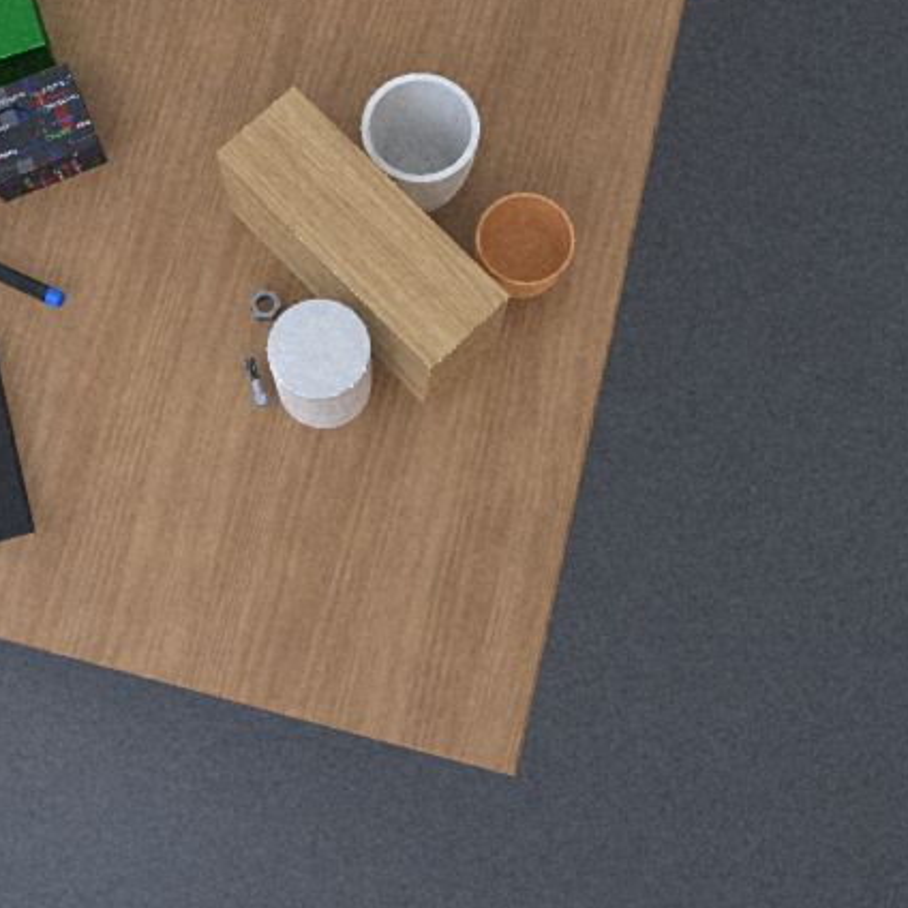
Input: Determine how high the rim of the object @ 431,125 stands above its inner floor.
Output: Roughly 64 mm
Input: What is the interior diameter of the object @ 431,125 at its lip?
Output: Roughly 57 mm
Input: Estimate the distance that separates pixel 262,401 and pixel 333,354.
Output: Roughly 79 mm
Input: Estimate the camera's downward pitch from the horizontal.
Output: Roughly 79°
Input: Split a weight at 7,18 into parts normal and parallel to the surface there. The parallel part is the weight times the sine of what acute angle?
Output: Roughly 0°
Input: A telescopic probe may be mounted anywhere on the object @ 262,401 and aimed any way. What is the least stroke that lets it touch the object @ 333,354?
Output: Roughly 5 mm
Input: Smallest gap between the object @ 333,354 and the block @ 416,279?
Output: Roughly 5 mm
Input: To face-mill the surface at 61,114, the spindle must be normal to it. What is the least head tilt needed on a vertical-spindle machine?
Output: Roughly 0°
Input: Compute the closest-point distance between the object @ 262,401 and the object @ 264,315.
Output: Roughly 24 mm
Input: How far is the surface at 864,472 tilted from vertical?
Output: Roughly 90°
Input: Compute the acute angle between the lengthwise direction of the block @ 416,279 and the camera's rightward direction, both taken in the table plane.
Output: Roughly 46°
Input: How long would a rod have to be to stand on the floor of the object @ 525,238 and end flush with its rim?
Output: Roughly 36 mm
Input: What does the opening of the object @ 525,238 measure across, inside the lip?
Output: Roughly 52 mm
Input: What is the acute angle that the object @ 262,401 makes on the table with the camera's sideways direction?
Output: Roughly 72°
